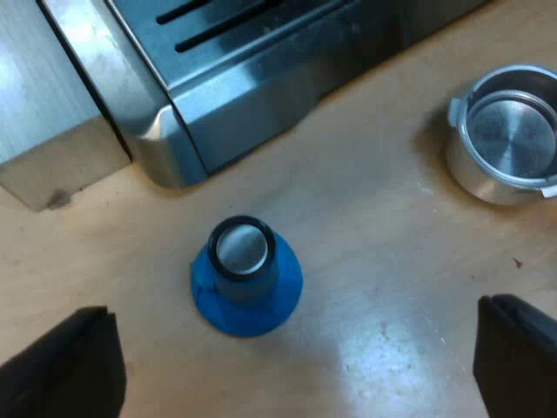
Operator: Say the depth of the espresso machine near (261, 78).
A. 15.4 cm
B. 32.5 cm
C. 22.3 cm
Robot: C. 22.3 cm
Operator: Give the depth of the desk near (383, 200) relative to the camera.
A. 12.1 cm
B. 26.6 cm
Robot: B. 26.6 cm
Operator: From the camera, how far is the blue tamper near (246, 279)?
A. 11.5 cm
B. 18.1 cm
C. 28.4 cm
D. 44.7 cm
Robot: B. 18.1 cm
Operator: What's the camera's distance to the bench near (383, 261)?
A. 25.6 cm
B. 11.9 cm
Robot: A. 25.6 cm
Operator: Give an estimate of the distance between the blue tamper near (246, 279) and the desk near (383, 200).
A. 24.0 cm
B. 11.0 cm
Robot: B. 11.0 cm
Operator: Tell me the distance from the viewpoint to the spot at (147, 147).
A. 22.0 cm
B. 13.8 cm
Robot: A. 22.0 cm
Operator: Which of the spot at (309, 297) and the spot at (227, 271) is at the front, depth-wise?
A. the spot at (309, 297)
B. the spot at (227, 271)
Robot: B. the spot at (227, 271)
Operator: I'd like the distance from the camera to the spot at (46, 306).
A. 53.3 cm
B. 24.3 cm
Robot: B. 24.3 cm
